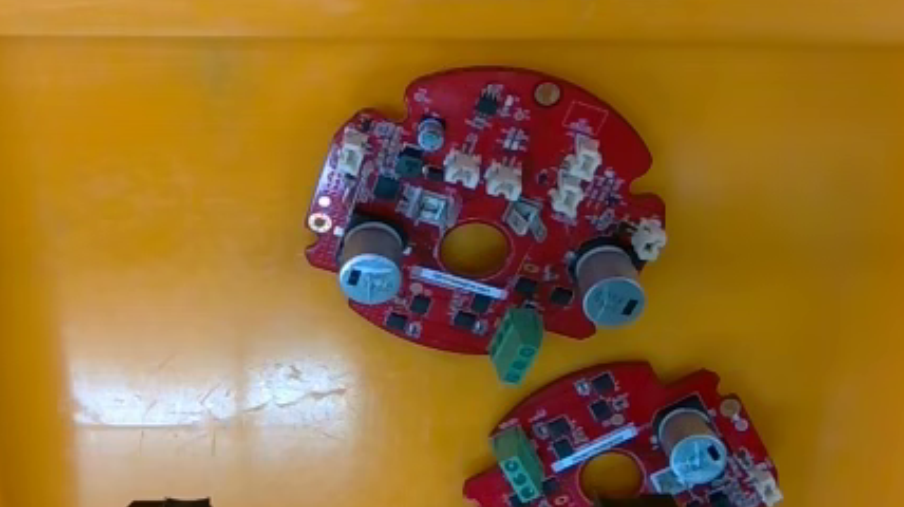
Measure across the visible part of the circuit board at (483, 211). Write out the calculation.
Physical size ≈ 9.4 cm
Opposite edges: (309, 211), (664, 211)
Size in pixels = 664 - 309 = 355 px
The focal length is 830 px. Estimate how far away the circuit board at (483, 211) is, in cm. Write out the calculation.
Distance from the camera = focal length * physical size / size in pixels = 830 * 9.4 / 355 = 22.0 cm
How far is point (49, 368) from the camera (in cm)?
24.4
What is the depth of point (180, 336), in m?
0.241
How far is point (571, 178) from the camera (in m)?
0.209
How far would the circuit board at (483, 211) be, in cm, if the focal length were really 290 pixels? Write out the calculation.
Distance from the camera = focal length * physical size / size in pixels = 290 * 9.4 / 355 = 7.7 cm
